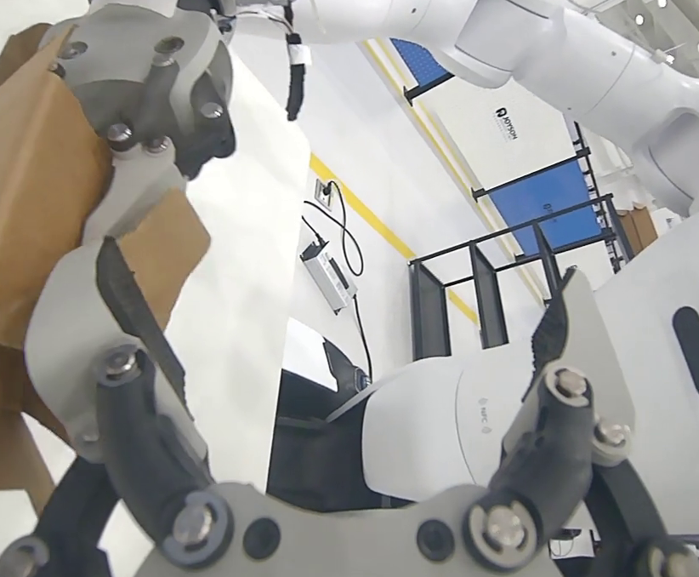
I want the one farther from the camera, pixel <617, 419> or pixel <607, 86>.
pixel <607, 86>
Looking at this photo, is pixel <509, 207> or pixel <474, 107> farther from where the picture was taken?
pixel <509, 207>
Compute the depth of pixel <558, 507> in camera coordinates. (in mm) Roughly is fine. Just the number.
65
Where along the depth axis is pixel <152, 109>, counting from the camera in mm? Roughly is fine. Just the number.
138
Quick one: depth of pixel <687, 150> in mm? Roughly is fine. Just the number.
380
How far off is pixel <558, 507> from pixel <152, 109> in mm? Roughly is fine. Just the number.
159
